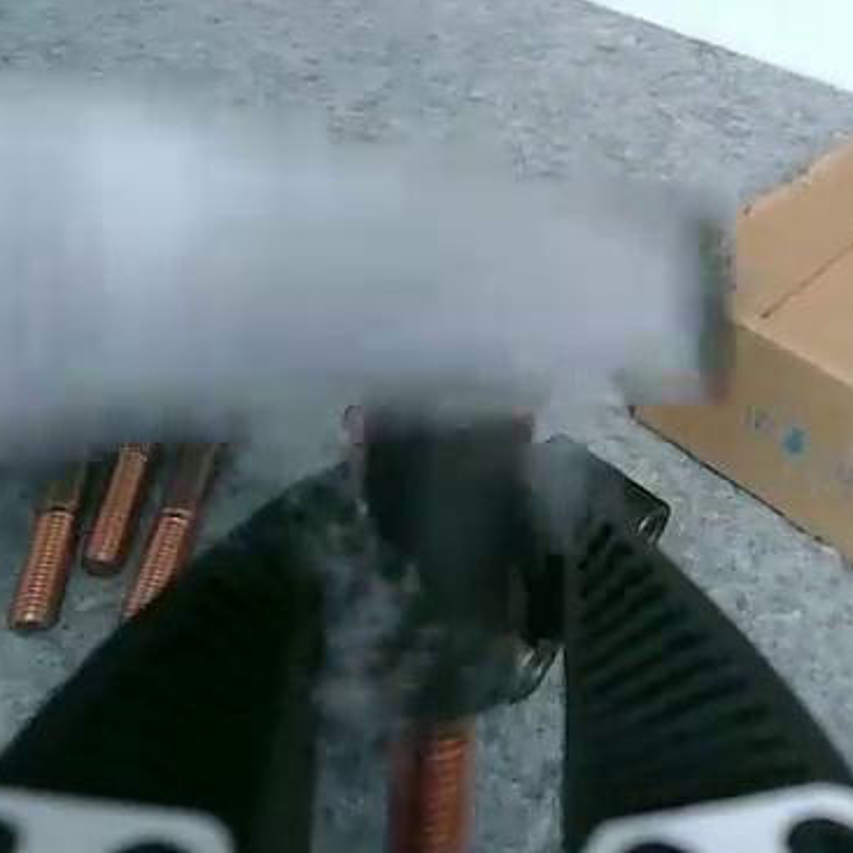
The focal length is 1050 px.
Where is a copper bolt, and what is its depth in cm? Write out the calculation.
Position in the image: (115, 525)
Endpoints: (98, 573), (142, 443)
Size in pixels = √((142 − 98)² + (573 − 443)²) = 137 px
True size ≈ 3.4 cm
Distance = focal length × true size ÷ size in pixels = 1050 × 3.4 ÷ 137 = 26.1 cm
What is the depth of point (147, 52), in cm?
44.9
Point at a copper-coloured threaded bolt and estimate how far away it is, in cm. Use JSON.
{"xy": [432, 765], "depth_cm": 11.7}
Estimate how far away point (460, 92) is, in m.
0.442
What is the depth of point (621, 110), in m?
0.439
